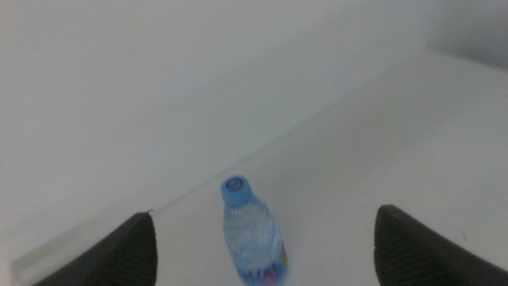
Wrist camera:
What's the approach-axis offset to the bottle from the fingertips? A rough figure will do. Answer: 22 cm.
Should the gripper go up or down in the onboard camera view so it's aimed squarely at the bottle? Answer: Down.
